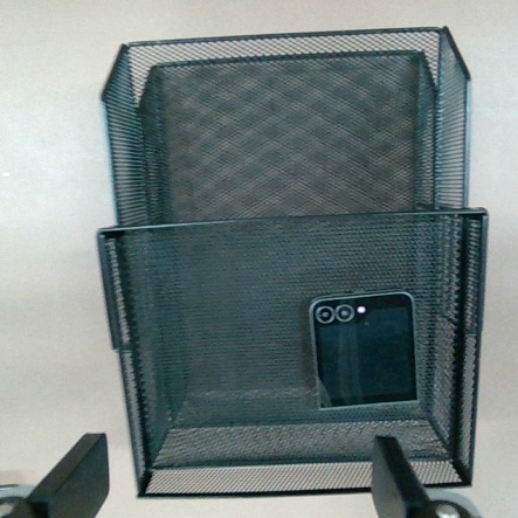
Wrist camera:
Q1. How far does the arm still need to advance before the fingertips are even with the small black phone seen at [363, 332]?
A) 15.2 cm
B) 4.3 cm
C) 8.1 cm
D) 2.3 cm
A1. A

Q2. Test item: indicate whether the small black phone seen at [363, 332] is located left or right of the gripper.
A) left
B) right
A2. B

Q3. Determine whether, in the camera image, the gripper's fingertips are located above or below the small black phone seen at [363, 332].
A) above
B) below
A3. B

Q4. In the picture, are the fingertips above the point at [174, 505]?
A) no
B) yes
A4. B

